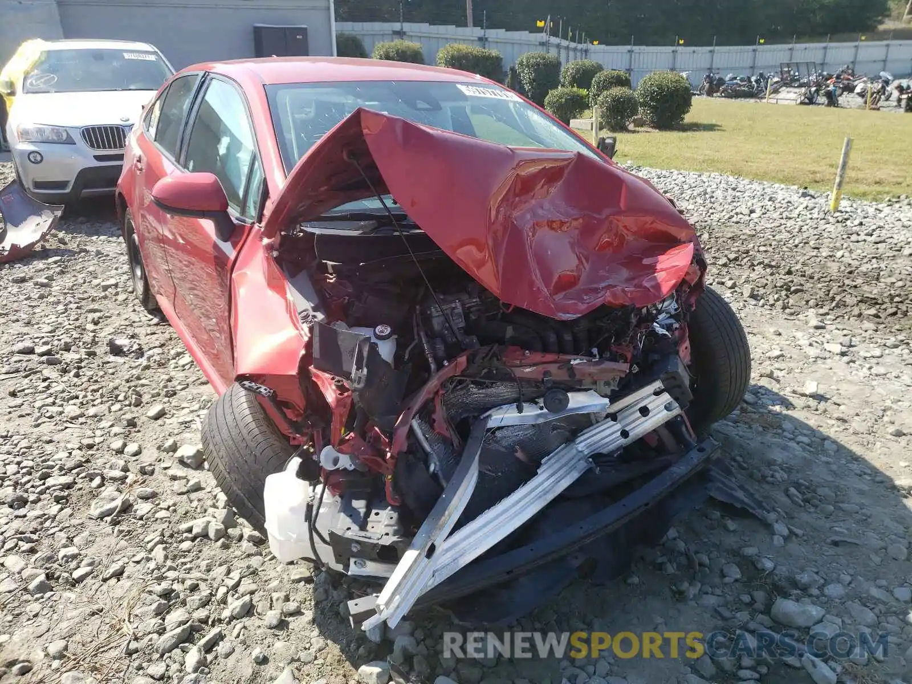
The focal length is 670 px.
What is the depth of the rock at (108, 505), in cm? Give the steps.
Opposite edges: (88, 516), (127, 495)
Actual size ~ 20.4 cm
Size in the image = sqrt((127 - 88)**2 + (516 - 495)**2) = 44 px
Depth = focal length * actual size / size in the image = 670 * 20.4 / 44 = 310.6 cm
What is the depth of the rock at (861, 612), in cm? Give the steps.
Opposite edges: (845, 605), (877, 623)
Actual size ~ 13.1 cm
Size in the image = sqrt((877 - 845)**2 + (623 - 605)**2) = 37 px
Depth = focal length * actual size / size in the image = 670 * 13.1 / 37 = 237.2 cm
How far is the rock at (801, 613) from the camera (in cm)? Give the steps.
Opposite edges: (770, 609), (821, 619)
Actual size ~ 18.4 cm
Size in the image = sqrt((821 - 770)**2 + (619 - 609)**2) = 52 px
Depth = focal length * actual size / size in the image = 670 * 18.4 / 52 = 237.1 cm
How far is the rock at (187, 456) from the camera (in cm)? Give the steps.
Opposite edges: (174, 456), (203, 456)
Actual size ~ 14.6 cm
Size in the image = 203 - 174 = 29 px
Depth = focal length * actual size / size in the image = 670 * 14.6 / 29 = 337.3 cm
